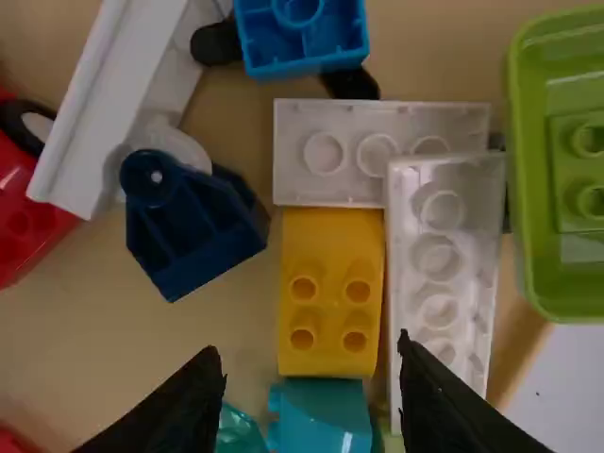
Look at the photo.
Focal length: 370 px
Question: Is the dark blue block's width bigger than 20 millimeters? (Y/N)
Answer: Y

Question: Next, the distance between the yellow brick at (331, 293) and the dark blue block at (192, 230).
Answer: 46 millimeters

